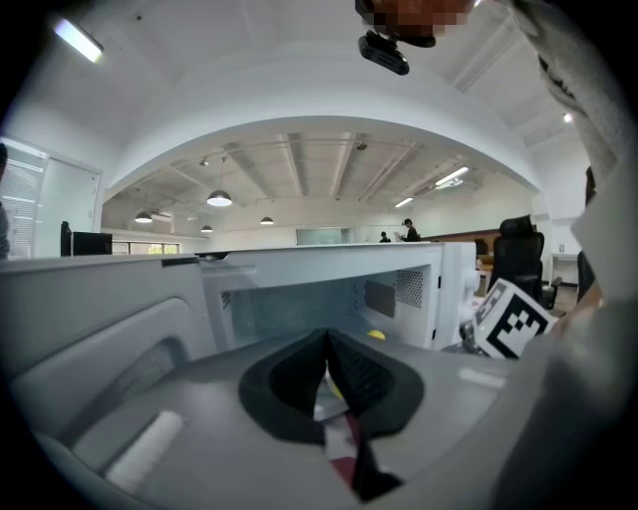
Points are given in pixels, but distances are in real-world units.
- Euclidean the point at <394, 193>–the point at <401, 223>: 1.21 meters
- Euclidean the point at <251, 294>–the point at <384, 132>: 1.71 meters
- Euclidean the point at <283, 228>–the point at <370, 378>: 5.17 meters
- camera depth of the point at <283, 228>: 4.97 meters
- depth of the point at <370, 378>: 0.06 meters
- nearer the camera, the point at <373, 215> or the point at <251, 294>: the point at <251, 294>
